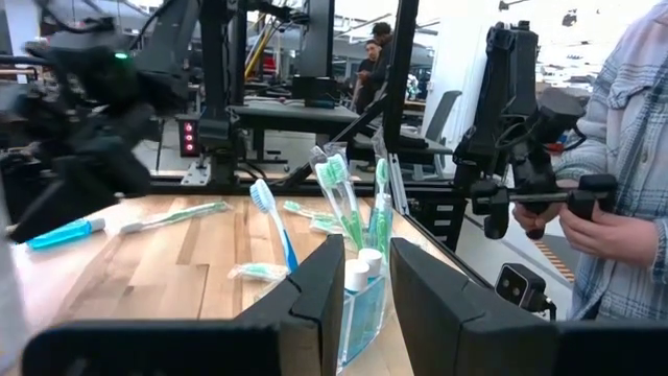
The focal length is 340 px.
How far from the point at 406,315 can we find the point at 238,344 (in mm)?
62

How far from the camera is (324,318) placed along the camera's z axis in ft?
0.208

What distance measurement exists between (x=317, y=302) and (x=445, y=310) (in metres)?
0.024

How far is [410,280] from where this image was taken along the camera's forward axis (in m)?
0.084

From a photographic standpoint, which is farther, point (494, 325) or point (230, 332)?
point (494, 325)

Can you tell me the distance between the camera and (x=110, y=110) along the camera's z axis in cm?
29.4

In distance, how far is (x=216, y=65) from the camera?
1.857ft

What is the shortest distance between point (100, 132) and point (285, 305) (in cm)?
29.3

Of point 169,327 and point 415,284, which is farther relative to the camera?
point 415,284

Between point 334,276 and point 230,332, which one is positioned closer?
point 230,332

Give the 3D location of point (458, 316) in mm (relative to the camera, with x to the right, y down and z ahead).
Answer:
(22, 22, 60)

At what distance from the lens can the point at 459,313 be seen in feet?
0.199

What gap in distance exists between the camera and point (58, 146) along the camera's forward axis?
266mm

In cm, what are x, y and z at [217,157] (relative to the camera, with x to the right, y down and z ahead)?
(-22.0, -6.3, 62.3)

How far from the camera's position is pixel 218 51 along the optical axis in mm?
558

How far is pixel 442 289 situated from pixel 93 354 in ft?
0.194

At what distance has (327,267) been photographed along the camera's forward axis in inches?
3.23
